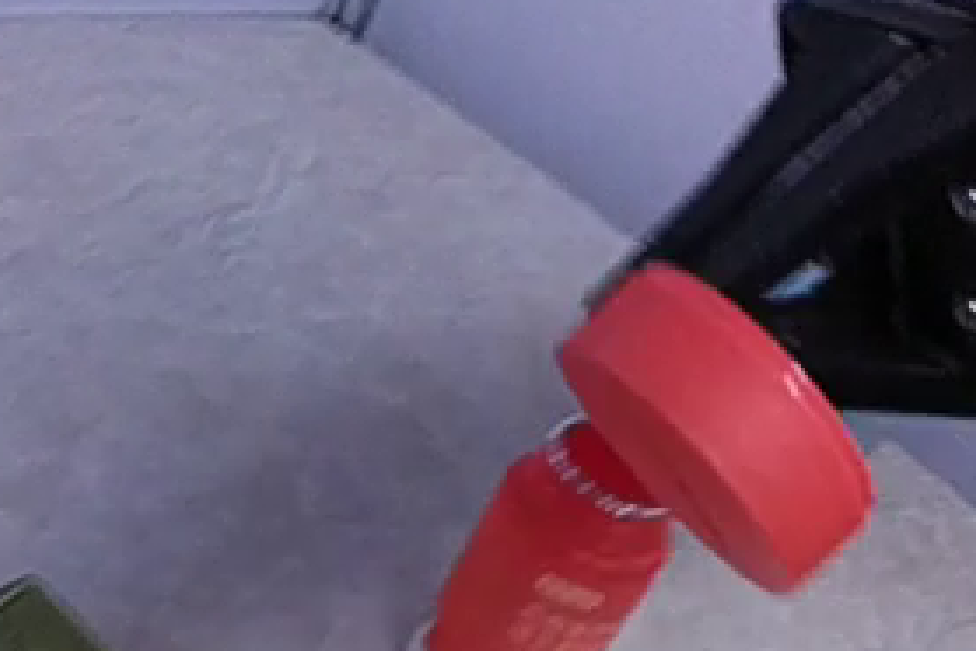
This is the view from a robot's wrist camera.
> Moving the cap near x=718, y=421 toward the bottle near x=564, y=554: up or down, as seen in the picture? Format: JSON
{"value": "down"}
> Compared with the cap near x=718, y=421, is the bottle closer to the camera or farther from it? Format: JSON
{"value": "farther"}
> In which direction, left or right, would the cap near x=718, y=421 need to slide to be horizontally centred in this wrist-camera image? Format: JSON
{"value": "left"}
